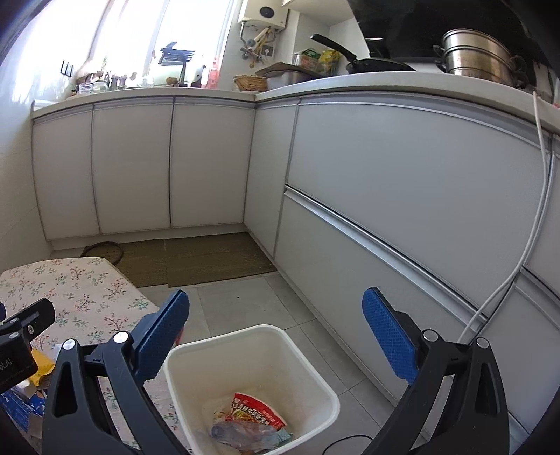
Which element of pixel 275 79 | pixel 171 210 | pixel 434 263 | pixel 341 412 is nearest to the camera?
pixel 434 263

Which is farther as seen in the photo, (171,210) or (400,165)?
(171,210)

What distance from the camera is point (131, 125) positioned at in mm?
716

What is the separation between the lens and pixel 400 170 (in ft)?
1.218

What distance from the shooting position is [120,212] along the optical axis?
0.860 meters

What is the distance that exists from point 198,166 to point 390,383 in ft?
3.676

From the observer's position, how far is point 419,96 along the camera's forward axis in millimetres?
289

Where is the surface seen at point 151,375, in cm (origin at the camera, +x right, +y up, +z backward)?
(-4.9, -5.7, -6.1)

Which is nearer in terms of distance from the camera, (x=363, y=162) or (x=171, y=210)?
(x=363, y=162)

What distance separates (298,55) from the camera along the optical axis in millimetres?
1032

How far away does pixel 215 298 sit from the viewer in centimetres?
77.7

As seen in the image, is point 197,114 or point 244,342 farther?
point 197,114

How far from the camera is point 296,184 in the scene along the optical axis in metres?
0.712

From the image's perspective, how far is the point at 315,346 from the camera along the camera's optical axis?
24.80 inches

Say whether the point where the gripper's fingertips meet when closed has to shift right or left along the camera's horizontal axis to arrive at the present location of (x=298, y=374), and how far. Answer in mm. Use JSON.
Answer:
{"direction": "right", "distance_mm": 39}

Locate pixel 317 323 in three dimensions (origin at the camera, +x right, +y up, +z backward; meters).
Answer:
(0.153, -0.333, -0.728)

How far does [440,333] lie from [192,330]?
2.255ft

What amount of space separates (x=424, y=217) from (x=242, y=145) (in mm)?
902

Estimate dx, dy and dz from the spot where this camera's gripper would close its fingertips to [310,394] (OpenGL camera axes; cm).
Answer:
(6.0, -24.8, -16.7)

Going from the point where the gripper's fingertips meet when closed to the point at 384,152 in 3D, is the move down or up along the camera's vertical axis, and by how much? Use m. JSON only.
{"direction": "up", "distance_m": 0.207}

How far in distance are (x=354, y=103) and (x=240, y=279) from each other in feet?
2.550

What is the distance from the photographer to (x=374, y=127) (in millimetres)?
409

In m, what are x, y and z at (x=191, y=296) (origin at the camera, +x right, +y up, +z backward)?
(-0.321, -0.248, -0.756)

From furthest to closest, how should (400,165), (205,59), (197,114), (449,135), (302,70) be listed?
(205,59), (197,114), (302,70), (400,165), (449,135)

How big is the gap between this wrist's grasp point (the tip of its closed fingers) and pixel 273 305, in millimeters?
708

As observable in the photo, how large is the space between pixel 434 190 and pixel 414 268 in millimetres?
157

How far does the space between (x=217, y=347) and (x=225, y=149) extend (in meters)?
0.899
